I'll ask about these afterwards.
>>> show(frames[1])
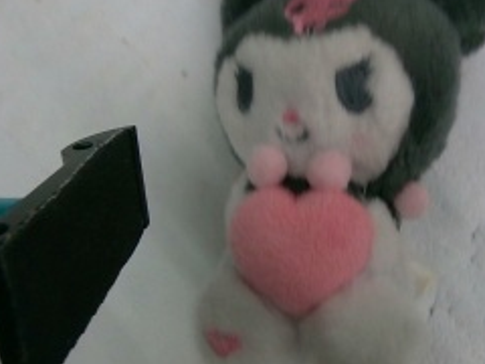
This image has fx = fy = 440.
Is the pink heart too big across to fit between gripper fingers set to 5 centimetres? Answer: no
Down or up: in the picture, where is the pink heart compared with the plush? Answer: down
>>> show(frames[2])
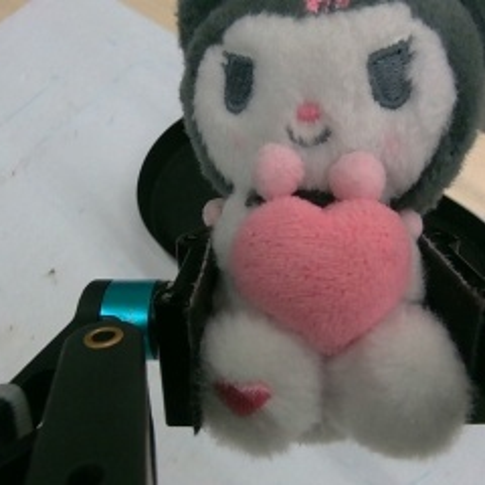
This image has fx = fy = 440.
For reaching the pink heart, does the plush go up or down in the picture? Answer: down
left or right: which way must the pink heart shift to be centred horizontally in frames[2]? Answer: left
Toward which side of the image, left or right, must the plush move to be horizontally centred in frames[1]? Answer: left
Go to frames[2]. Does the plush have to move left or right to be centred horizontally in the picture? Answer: left
